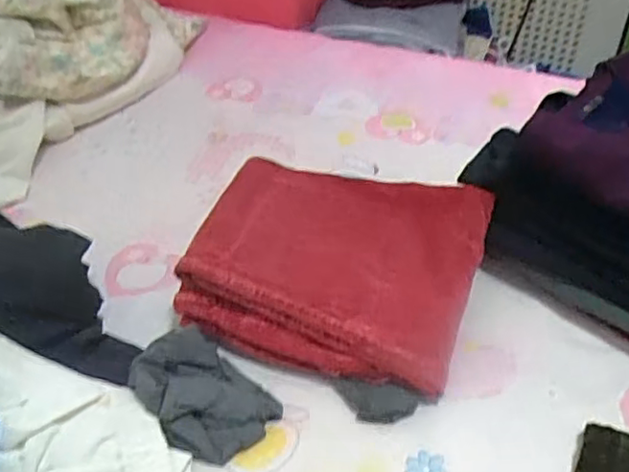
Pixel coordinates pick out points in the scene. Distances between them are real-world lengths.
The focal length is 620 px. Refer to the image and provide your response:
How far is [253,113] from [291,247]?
0.485 metres

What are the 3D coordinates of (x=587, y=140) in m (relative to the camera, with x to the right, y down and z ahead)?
(0.310, -0.108, 0.706)

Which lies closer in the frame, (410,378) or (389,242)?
(410,378)

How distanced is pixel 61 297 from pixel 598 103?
2.137 feet

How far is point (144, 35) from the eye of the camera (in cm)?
114.4

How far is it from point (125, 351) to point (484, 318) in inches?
15.96

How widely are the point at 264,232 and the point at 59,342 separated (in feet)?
0.828

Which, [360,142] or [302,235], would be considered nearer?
[302,235]

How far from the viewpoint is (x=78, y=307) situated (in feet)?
2.248

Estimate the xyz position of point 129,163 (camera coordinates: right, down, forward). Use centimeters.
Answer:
(-29.1, -11.4, 97.9)

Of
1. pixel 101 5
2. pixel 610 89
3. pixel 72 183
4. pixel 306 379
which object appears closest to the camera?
pixel 306 379

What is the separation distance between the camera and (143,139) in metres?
1.046

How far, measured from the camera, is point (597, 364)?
65.9cm

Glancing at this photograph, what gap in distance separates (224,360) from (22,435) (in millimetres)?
202

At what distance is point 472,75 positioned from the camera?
113.8 cm

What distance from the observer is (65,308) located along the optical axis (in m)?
0.679

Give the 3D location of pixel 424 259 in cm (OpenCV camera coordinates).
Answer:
(12.3, 2.6, 69.9)

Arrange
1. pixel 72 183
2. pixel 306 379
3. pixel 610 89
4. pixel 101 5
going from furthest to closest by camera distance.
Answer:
1. pixel 101 5
2. pixel 72 183
3. pixel 610 89
4. pixel 306 379

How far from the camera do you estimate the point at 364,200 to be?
0.725 metres

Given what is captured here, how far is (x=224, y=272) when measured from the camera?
656 millimetres

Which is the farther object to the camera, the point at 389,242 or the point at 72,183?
the point at 72,183

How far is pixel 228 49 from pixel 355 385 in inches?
33.89

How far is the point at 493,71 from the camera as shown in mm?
1174
